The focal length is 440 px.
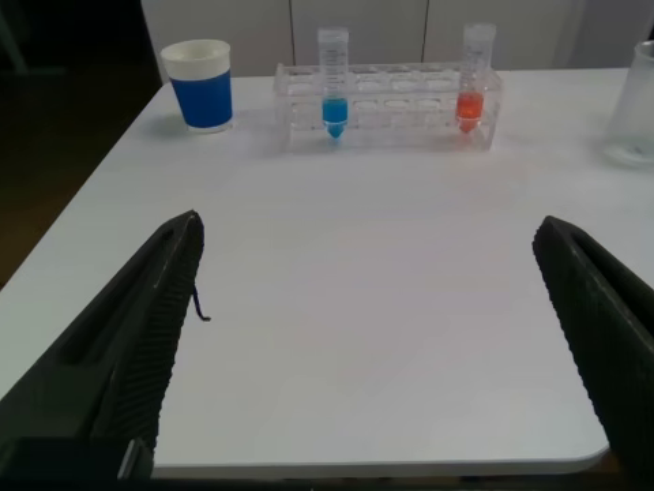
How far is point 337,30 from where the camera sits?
1.455ft

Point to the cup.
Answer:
[200, 83]

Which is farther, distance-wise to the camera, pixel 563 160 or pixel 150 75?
pixel 150 75

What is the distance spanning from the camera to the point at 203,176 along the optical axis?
0.465 meters

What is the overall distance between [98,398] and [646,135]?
53.4cm

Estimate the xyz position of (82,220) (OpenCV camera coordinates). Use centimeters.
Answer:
(-23.0, -2.4, 41.2)

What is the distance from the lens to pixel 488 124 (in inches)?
18.70

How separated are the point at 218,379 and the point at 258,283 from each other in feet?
0.280

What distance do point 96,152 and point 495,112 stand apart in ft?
6.811

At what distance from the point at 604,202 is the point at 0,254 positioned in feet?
5.940

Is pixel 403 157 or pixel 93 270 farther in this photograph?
pixel 403 157

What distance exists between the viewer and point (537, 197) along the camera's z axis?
0.420 metres

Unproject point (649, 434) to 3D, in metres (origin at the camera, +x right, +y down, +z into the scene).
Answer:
(0.053, 0.031, 0.072)

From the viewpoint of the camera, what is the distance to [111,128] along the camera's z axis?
7.399 ft

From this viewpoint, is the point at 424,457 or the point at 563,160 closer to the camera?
the point at 424,457

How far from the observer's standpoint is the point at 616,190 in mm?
425

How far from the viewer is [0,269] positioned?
4.872 feet

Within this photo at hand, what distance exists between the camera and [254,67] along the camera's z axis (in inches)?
52.13
